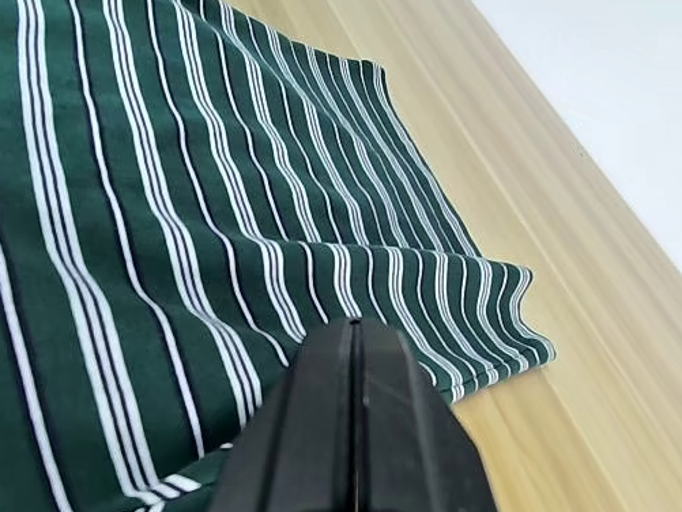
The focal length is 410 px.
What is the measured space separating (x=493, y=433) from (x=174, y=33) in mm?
278

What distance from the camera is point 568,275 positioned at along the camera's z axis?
0.40 metres

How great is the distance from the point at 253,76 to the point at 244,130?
0.179 feet

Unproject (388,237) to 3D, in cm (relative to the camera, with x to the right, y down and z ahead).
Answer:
(3.0, -1.1, 26.7)

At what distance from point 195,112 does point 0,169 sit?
0.10 m

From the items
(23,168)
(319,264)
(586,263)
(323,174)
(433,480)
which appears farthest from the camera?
(586,263)

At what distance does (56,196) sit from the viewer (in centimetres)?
14.2

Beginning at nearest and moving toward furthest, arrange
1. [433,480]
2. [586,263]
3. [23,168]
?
[433,480] → [23,168] → [586,263]

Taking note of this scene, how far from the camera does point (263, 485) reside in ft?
0.18

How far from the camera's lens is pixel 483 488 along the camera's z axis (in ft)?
0.19

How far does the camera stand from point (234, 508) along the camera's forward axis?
54 mm

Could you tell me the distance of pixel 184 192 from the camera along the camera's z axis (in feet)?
0.59

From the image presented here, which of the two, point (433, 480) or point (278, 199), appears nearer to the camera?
point (433, 480)

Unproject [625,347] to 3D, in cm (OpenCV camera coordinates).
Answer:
(25.7, 8.4, 38.4)

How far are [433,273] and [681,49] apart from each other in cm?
57.7

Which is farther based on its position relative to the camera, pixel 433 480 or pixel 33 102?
pixel 33 102

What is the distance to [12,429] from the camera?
101 millimetres

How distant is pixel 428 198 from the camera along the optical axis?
330mm

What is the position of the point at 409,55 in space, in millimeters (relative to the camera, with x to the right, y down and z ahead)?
(71, -213, 472)

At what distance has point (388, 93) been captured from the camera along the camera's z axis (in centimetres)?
40.2

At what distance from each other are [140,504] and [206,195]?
0.13m

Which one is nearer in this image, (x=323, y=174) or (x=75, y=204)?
(x=75, y=204)

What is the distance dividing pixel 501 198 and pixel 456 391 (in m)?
0.25
